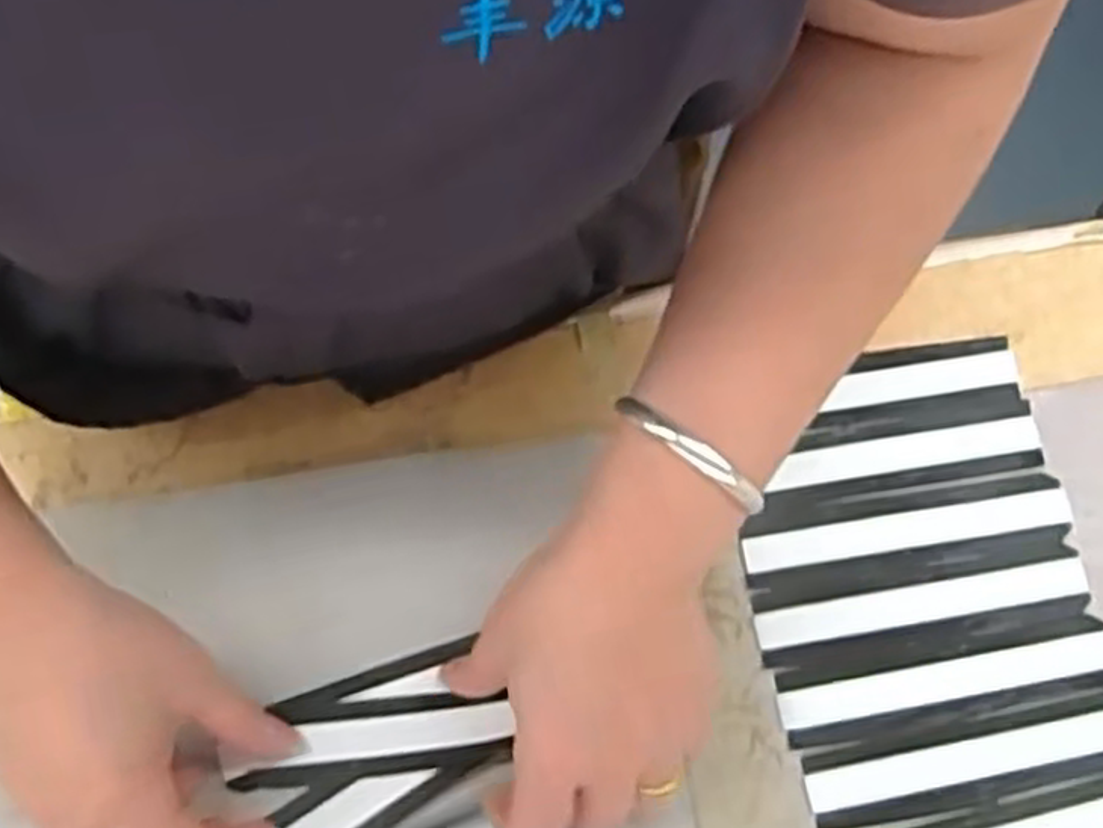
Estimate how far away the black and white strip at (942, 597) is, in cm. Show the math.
Edge pixels: (756, 635), (1084, 575)
Actual size ≈ 14.0 cm
Size in pixels = √((1084 − 756)² + (635 − 575)²) = 333 px
Focal length ≈ 1080 px
Depth = focal length × actual size ÷ size in pixels = 1080 × 14.0 ÷ 333 = 45.4 cm
